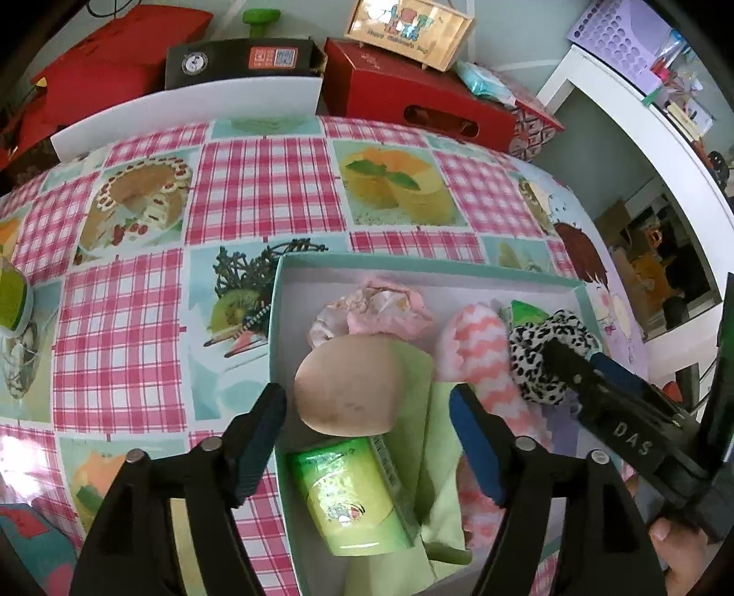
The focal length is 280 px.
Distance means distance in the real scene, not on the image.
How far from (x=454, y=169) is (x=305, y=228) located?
0.19 meters

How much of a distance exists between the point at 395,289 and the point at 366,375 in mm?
70

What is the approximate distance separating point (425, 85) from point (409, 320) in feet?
1.26

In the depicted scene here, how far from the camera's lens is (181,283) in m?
0.16

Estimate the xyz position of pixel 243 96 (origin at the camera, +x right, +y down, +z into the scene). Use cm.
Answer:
(-14.4, -25.7, 23.4)

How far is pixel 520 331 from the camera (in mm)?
162

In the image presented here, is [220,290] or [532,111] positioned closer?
[220,290]

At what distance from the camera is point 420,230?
0.736 ft

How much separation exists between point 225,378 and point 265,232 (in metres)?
0.10

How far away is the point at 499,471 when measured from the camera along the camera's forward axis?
6.4 centimetres

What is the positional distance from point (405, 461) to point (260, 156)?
0.26 metres

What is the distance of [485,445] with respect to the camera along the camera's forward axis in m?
0.08

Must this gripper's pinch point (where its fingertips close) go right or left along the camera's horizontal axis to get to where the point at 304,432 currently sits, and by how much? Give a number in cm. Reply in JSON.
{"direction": "left", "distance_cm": 3.1}

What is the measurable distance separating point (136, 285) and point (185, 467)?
0.15 metres

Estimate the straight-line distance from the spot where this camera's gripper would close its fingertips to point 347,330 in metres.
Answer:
0.03

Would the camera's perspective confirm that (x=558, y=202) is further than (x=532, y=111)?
No

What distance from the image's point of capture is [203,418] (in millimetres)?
132

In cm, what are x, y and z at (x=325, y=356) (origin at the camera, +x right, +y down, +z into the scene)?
(-1.8, 1.8, 12.4)

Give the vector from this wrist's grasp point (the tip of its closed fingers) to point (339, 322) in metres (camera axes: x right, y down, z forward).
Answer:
(-0.014, -0.031, 0.021)

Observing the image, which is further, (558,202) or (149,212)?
(558,202)

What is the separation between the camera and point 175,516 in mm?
102

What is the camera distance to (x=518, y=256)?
0.25 metres

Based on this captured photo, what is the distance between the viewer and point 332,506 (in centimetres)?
10.7

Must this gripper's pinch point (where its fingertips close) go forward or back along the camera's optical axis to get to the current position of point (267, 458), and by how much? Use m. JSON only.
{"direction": "back", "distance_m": 0.044}

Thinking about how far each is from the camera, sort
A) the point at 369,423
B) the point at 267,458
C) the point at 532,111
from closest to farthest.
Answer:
1. the point at 267,458
2. the point at 369,423
3. the point at 532,111

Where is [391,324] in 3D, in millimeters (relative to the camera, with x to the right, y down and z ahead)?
(13, 5, 150)

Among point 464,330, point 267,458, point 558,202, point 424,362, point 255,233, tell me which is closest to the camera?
point 267,458
